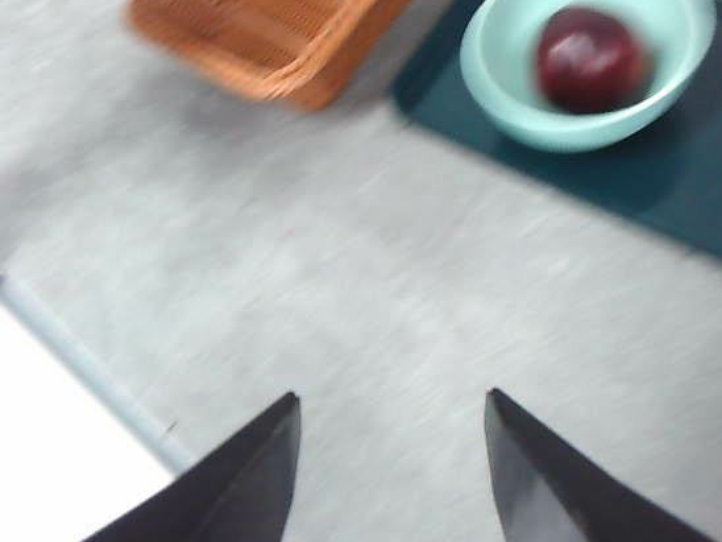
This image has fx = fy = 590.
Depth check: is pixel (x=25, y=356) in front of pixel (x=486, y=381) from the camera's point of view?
no
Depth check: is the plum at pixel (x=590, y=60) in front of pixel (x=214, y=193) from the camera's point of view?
yes
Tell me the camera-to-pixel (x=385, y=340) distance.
around 34.3 cm
